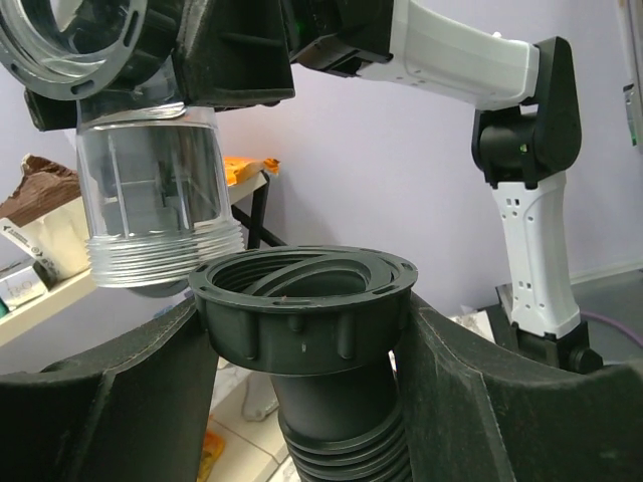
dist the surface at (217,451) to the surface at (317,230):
462 mm
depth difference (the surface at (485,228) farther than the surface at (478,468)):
707 mm
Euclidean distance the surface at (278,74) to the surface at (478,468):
164 mm
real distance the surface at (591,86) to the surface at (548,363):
454 mm
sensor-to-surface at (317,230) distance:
848 mm
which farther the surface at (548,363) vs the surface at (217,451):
The surface at (217,451)
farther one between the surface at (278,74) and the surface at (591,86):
The surface at (591,86)
